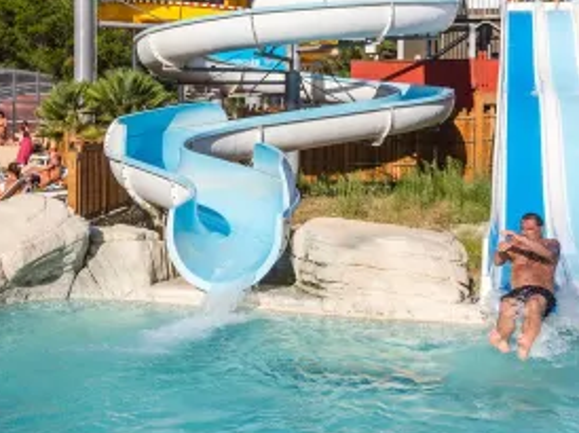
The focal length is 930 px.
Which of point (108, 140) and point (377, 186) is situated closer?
point (108, 140)

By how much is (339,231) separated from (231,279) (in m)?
1.03

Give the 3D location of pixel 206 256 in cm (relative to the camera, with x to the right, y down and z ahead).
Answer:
(-76, 36, 856)

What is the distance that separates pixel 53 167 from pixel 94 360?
666 centimetres

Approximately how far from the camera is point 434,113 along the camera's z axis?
12.6 metres

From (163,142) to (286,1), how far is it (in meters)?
2.44

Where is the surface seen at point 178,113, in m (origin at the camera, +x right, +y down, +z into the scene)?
(-1.45, -1.35, 12.07)

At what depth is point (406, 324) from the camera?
24.9 feet

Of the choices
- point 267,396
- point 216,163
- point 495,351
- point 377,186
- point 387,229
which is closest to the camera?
point 267,396

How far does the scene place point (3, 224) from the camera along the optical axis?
792 centimetres

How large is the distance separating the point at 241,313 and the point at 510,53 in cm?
782

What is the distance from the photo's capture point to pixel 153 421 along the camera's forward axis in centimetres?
543

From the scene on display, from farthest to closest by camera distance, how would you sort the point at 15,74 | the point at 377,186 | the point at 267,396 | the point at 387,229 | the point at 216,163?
the point at 15,74, the point at 377,186, the point at 216,163, the point at 387,229, the point at 267,396

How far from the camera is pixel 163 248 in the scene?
874 cm

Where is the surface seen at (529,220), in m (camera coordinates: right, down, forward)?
(1.79, 0.02, 7.16)

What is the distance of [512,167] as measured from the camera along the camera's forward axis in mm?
10529

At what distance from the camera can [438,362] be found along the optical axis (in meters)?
6.65

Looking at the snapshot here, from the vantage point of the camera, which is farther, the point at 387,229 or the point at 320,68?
the point at 320,68

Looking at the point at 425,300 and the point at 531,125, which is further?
the point at 531,125

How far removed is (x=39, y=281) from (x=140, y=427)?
119 inches

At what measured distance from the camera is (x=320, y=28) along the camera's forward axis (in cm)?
1197

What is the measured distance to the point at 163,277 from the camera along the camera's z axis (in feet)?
28.2

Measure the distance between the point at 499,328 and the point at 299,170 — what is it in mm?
6909
